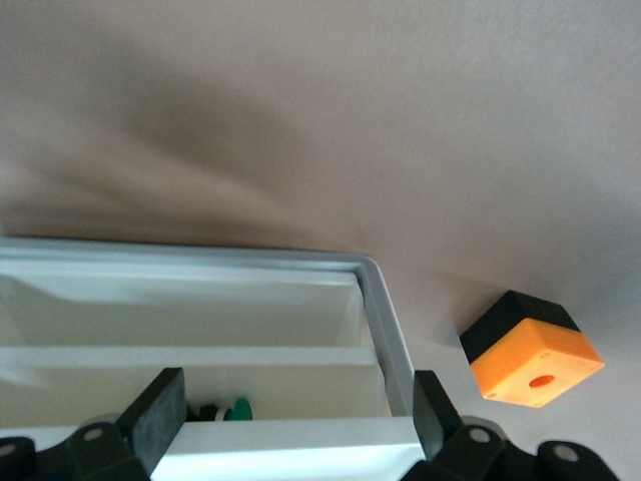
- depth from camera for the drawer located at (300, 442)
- 17.4 centimeters
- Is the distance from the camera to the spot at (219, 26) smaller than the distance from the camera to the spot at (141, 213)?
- yes
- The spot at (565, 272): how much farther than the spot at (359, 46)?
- 13.3 centimeters
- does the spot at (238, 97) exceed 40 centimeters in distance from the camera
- no
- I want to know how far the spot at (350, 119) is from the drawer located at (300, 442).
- 17.3 centimeters
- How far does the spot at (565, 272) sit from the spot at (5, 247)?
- 42.7 centimeters
